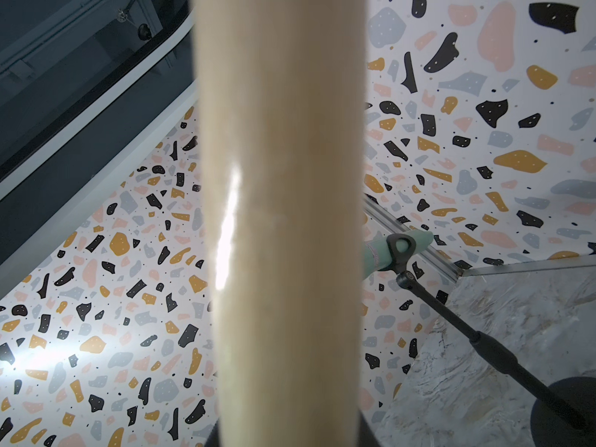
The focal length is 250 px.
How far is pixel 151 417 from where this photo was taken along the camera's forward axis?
0.613m

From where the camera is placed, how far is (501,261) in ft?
1.931

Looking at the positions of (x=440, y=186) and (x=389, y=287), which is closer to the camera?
(x=440, y=186)

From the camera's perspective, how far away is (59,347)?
0.634 m

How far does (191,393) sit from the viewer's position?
0.633 metres

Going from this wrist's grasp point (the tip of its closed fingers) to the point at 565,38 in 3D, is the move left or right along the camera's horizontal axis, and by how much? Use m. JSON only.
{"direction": "right", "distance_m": 0.290}

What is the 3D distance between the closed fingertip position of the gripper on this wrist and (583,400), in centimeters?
40.1

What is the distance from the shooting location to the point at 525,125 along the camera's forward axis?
36.1cm

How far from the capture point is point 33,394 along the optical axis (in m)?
0.601

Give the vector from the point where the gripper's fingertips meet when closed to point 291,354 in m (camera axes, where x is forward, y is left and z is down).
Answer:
(-0.039, -0.001, -0.023)

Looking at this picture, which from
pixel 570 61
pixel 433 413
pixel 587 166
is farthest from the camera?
pixel 433 413

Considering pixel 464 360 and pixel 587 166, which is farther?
pixel 464 360

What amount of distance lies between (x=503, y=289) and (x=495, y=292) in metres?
0.019

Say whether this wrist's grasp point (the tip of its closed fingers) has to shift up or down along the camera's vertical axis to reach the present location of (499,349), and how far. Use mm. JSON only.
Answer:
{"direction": "down", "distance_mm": 79}

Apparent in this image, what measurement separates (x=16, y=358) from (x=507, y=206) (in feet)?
3.824

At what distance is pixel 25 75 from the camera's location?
1546 millimetres

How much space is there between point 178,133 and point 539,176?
887mm

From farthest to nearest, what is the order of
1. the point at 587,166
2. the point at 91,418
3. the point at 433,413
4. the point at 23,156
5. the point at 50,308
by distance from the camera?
the point at 23,156 → the point at 50,308 → the point at 91,418 → the point at 433,413 → the point at 587,166

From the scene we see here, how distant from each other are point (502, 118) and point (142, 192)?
86.7 centimetres

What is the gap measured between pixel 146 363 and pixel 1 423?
0.334m

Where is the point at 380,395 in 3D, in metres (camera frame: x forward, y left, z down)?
(0.660, -0.212, 0.417)

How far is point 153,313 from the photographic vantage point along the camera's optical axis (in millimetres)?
674

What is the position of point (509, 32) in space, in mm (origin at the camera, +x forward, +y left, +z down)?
(302, -249, -210)

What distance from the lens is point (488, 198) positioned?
48.8 centimetres

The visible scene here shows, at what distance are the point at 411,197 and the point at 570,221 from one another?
271 millimetres

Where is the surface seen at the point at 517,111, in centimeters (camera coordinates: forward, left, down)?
(35.5, -30.3, -14.5)

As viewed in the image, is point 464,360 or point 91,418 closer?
point 464,360
